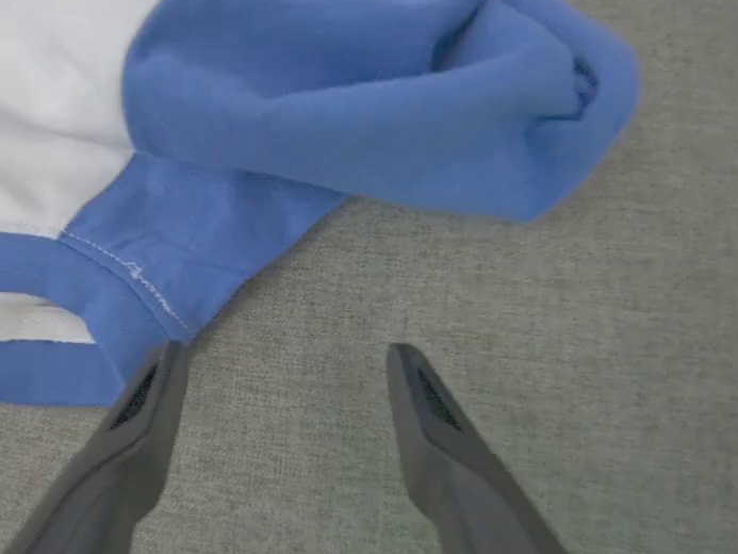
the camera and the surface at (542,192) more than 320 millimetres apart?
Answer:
No
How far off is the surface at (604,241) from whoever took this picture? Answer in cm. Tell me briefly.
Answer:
Seen from the camera, the surface at (604,241) lies at a depth of 15.8 centimetres.
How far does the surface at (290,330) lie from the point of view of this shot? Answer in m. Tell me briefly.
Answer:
Measured from the camera, the surface at (290,330) is 0.149 metres away.
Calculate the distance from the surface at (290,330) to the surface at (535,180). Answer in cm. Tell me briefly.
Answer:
The real-world distance between the surface at (290,330) and the surface at (535,180) is approximately 7.6 centimetres.
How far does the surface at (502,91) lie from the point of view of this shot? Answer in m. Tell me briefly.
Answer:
Seen from the camera, the surface at (502,91) lies at a depth of 0.116 metres.
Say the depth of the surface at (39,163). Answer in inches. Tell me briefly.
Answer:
The distance from the camera to the surface at (39,163) is 5.9 inches.
